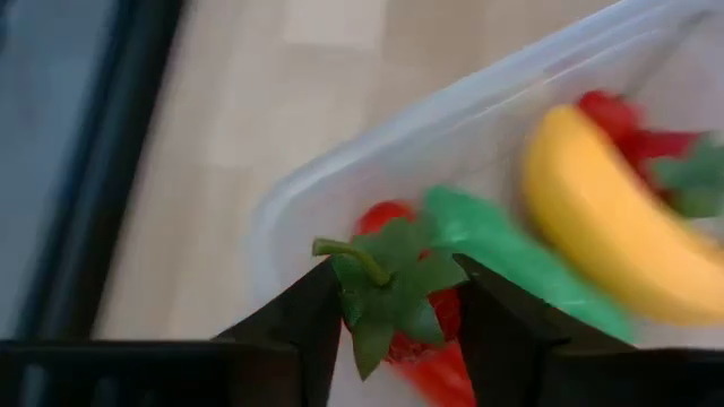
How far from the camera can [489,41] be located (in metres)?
0.168

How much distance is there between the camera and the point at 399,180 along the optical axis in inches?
6.14

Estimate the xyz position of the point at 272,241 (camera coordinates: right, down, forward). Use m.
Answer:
(-0.040, 0.015, 0.158)

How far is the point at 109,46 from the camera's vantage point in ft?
0.533

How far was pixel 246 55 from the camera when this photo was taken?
0.175 m

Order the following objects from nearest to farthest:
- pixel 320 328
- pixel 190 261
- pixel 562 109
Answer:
1. pixel 320 328
2. pixel 562 109
3. pixel 190 261

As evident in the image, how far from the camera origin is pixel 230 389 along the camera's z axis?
0.035m

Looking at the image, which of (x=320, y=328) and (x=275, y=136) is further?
(x=275, y=136)

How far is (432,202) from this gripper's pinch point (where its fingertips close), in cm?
3.3

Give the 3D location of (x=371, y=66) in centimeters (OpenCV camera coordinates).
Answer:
(0.3, -6.6, 17.0)

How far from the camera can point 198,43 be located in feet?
0.584

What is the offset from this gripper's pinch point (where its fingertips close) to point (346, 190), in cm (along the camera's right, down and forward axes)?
(-1.8, -2.6, 4.7)

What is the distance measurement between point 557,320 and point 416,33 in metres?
0.147

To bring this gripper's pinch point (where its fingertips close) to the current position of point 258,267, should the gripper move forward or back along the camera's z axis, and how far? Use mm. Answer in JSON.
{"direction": "forward", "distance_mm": 47}

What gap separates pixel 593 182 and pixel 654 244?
27mm

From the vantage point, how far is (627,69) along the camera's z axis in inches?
6.35

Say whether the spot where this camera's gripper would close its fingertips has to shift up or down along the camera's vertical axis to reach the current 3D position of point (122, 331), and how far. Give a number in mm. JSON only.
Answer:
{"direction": "down", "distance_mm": 34}

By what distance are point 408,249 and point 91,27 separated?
7.74 inches

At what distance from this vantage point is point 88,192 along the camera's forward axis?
151 mm

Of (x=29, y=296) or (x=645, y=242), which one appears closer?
(x=645, y=242)

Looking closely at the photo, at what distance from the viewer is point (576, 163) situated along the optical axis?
0.403 feet

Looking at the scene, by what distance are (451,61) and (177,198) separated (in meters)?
0.140

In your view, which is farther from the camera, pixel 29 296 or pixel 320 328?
pixel 29 296

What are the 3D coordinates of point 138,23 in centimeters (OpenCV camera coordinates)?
(-10.3, -8.3, 16.4)

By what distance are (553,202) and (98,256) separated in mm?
181

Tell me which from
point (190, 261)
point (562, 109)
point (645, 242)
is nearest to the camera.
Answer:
point (645, 242)
